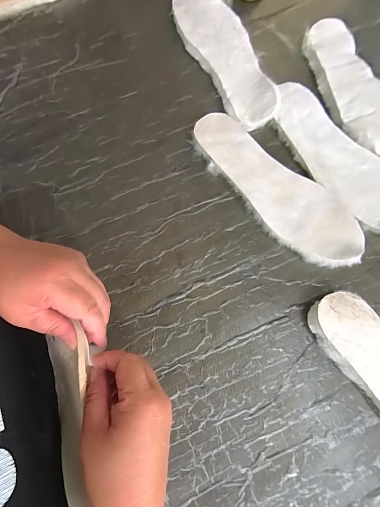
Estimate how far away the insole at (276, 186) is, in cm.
36.8
